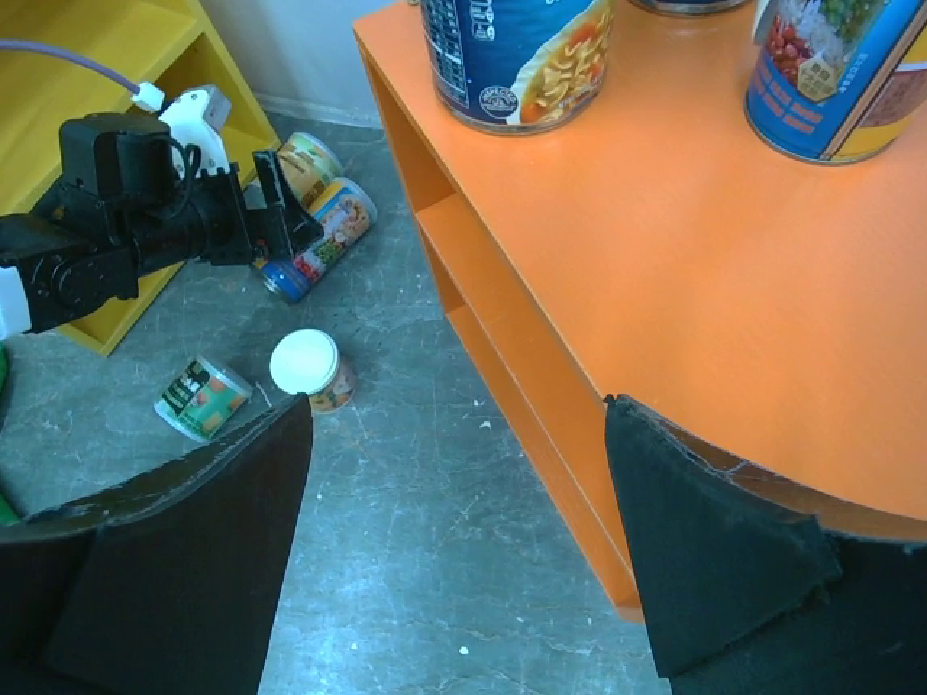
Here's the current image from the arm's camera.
(1) In gripper-forward terms, how far away is the can @ (x=519, y=65) from the tips? Say it as you would aloud.
Solution: Fifteen centimetres
(2) Whether the can @ (x=519, y=65) is to the gripper's right. Yes or no?
Solution: Yes
